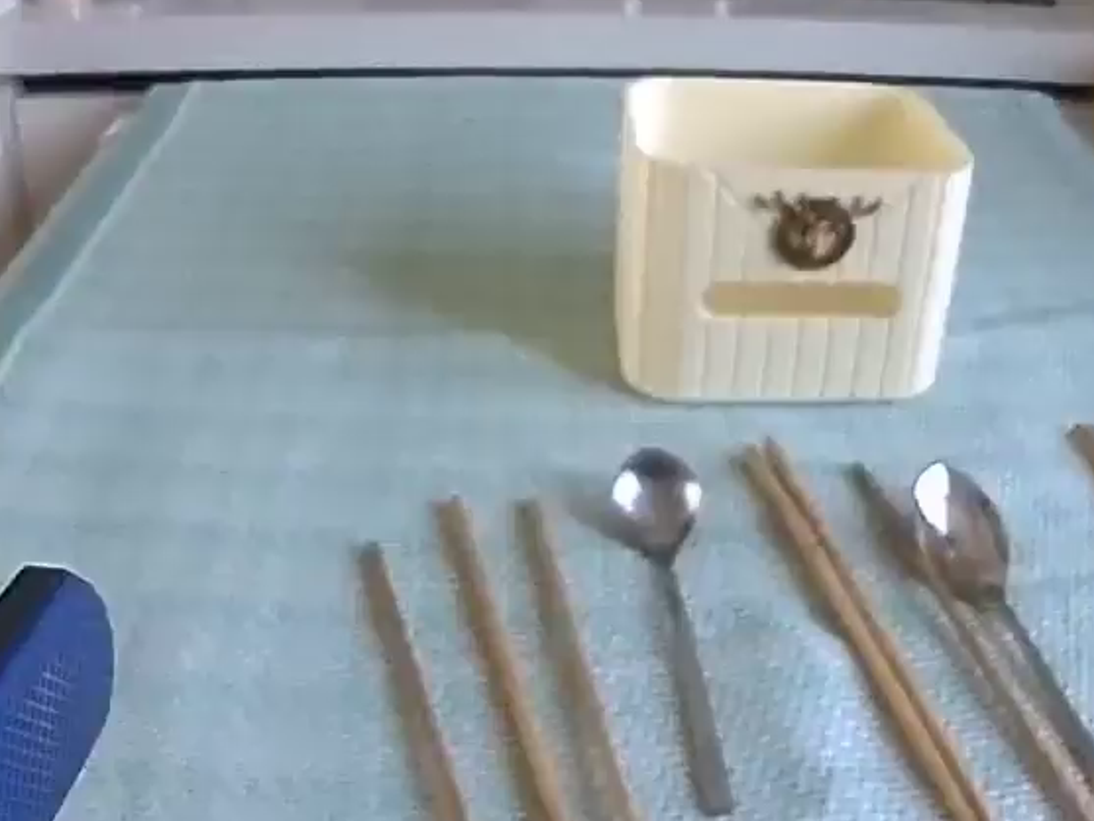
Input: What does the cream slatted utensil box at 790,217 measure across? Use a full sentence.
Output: In reality, the cream slatted utensil box at 790,217 is 159 mm wide.
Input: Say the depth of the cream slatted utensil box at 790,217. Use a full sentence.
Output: The estimated depth of the cream slatted utensil box at 790,217 from the camera is 543 mm.
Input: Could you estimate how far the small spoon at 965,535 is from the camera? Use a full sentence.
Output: The z-distance from the camera to the small spoon at 965,535 is 473 mm.
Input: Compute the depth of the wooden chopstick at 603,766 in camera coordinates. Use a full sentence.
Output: The camera's distance to the wooden chopstick at 603,766 comes out to 381 mm.
